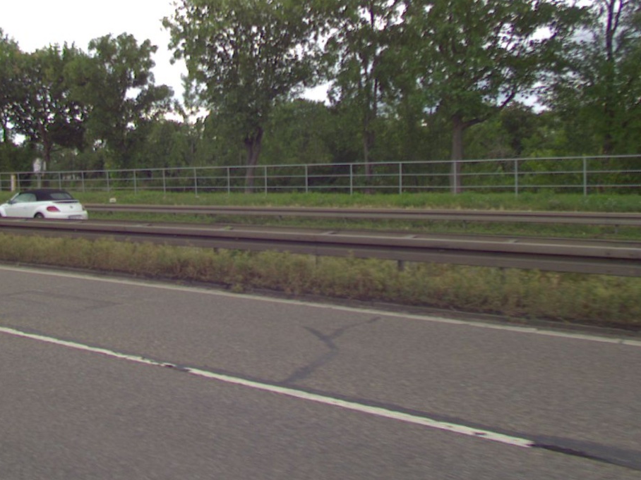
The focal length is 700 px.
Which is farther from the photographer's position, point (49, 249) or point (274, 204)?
point (274, 204)

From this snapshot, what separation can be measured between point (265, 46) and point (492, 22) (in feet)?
32.8

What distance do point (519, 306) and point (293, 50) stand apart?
3112 centimetres

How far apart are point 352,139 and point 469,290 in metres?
24.6

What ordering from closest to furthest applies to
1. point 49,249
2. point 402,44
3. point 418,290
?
point 418,290
point 49,249
point 402,44

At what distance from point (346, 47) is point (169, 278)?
23011mm

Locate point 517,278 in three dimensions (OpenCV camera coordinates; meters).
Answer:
(2.19, 0.41, 8.70)

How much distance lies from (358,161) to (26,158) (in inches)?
1022

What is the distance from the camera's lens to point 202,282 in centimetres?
1051

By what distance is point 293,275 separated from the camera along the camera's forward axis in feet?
33.0

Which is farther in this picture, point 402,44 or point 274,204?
point 402,44

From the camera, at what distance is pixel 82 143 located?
49.6 metres

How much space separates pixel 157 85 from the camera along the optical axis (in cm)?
4134

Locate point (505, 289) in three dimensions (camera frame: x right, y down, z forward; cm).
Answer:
(208, 54, 877)

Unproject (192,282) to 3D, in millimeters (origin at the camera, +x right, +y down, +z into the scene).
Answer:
(-1945, 631, 10610)

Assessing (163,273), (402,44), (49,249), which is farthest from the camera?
(402,44)

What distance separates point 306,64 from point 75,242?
79.2 ft

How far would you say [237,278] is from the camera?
1015 centimetres

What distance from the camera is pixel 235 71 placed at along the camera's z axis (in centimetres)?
3516

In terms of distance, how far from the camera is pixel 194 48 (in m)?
32.9

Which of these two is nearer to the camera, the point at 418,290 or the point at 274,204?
the point at 418,290

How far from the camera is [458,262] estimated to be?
9.81 metres

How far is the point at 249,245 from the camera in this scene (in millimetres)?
10973
